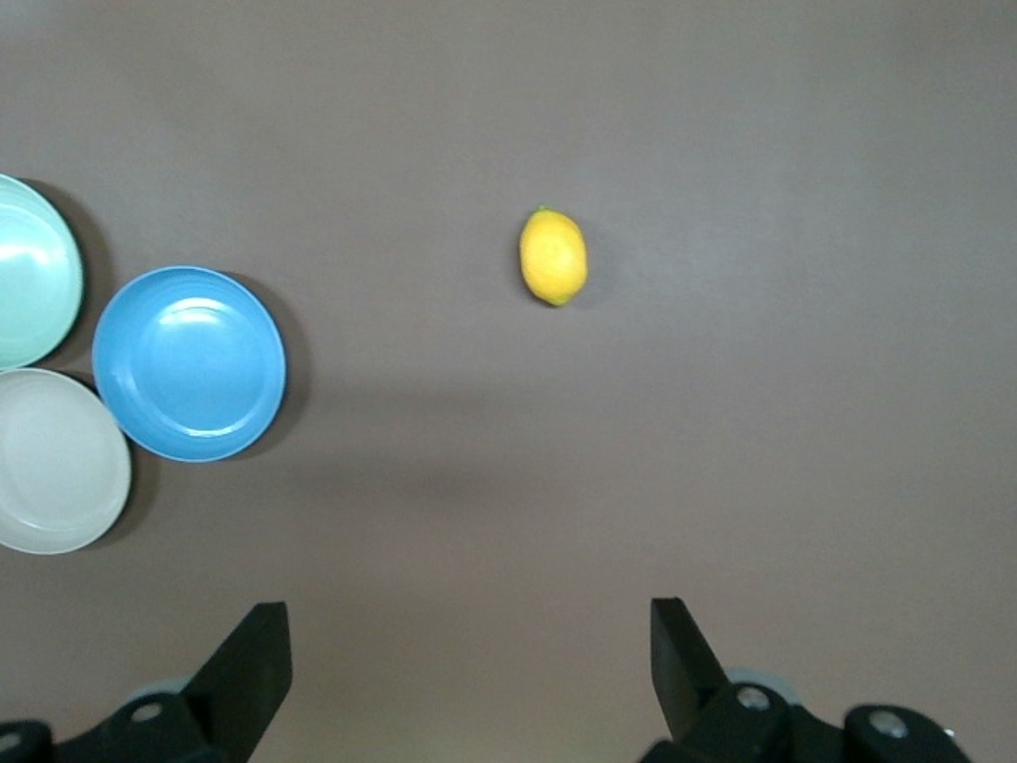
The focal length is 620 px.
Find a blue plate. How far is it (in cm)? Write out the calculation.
Pixel: (188, 358)
Opposite edges: (145, 274), (234, 453)
Apparent size = √((234 − 145)² + (453 − 274)²) = 200 px
Actual size ≈ 19.9 cm
Depth = focal length × actual size ÷ apparent size = 620 × 19.9 ÷ 200 = 61.7 cm
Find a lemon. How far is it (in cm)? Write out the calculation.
Pixel: (552, 247)
Opposite edges: (549, 209), (558, 306)
Apparent size = √((558 − 549)² + (306 − 209)²) = 97 px
Actual size ≈ 8.8 cm
Depth = focal length × actual size ÷ apparent size = 620 × 8.8 ÷ 97 = 56.2 cm
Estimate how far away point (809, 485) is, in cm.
61.7
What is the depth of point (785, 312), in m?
0.597
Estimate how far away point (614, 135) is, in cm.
58.5
